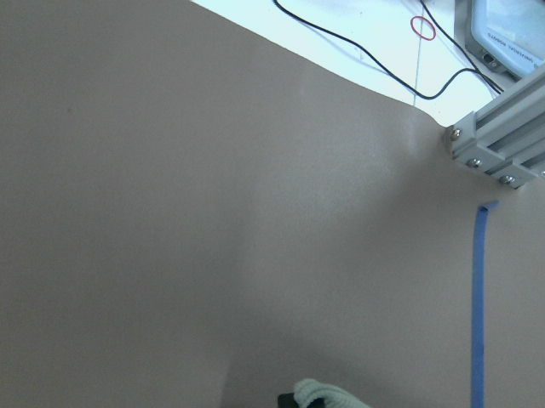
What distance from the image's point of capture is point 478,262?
278 mm

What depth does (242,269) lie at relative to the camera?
215 millimetres

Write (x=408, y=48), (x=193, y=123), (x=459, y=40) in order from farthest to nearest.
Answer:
(x=459, y=40) → (x=408, y=48) → (x=193, y=123)

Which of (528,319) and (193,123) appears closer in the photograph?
(193,123)

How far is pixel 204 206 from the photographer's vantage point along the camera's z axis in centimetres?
22.1

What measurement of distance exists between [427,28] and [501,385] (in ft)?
1.577

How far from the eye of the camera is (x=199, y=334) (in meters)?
0.194

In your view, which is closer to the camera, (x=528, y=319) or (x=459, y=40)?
(x=528, y=319)

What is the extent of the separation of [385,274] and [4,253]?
0.669 ft

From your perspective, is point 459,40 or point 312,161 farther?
point 459,40

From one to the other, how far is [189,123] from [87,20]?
88mm

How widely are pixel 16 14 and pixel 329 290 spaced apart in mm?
239

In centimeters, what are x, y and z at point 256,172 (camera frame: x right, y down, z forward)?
(-1.0, -2.0, 24.1)

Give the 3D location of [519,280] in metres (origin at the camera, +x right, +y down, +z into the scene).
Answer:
(0.179, 0.054, 0.287)

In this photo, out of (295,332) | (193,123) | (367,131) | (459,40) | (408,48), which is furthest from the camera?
(459,40)

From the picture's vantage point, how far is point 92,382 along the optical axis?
0.171 meters

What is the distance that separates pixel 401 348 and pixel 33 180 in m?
0.218

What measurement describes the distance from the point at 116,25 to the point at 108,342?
0.186 metres

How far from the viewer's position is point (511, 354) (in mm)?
259

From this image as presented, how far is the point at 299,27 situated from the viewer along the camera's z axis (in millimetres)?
463

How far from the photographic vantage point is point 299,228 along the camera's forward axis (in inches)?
9.33

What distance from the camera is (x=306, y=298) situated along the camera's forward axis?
0.222 metres

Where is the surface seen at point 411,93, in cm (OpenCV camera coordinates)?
(17.3, -14.0, 49.3)
